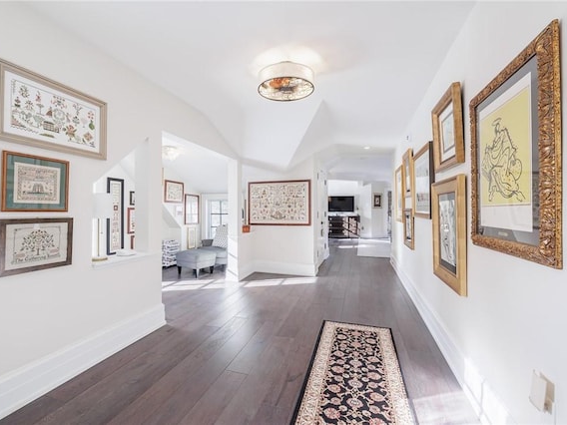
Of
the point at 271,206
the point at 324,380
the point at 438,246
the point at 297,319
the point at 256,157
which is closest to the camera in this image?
the point at 324,380

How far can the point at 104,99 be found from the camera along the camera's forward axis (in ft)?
7.31

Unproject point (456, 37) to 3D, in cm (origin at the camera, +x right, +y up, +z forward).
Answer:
(121, 123, 204)

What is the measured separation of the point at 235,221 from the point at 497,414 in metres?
3.87

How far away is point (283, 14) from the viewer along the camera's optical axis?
1778mm

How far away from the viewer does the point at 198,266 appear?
16.1 feet

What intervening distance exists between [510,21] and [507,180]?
75 cm

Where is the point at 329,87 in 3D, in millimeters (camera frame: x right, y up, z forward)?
(454, 1243, 2841)

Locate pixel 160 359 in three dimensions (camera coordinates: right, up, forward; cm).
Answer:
(-97, -115, 218)

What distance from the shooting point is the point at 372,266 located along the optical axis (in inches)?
235

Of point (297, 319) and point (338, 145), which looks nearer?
point (297, 319)

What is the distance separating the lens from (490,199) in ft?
5.01

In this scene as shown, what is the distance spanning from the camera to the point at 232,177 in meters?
4.65

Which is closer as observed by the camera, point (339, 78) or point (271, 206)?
point (339, 78)

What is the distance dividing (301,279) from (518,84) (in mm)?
4041

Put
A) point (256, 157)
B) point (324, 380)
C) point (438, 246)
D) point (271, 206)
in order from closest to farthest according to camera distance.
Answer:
point (324, 380) → point (438, 246) → point (256, 157) → point (271, 206)

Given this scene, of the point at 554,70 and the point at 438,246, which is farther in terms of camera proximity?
the point at 438,246

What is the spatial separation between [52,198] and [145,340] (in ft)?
4.72

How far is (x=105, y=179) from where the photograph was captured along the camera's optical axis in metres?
5.27

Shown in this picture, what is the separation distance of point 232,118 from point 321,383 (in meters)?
3.04

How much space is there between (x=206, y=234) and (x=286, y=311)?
16.0 feet

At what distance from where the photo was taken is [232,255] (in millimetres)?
4780

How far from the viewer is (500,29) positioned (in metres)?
1.47
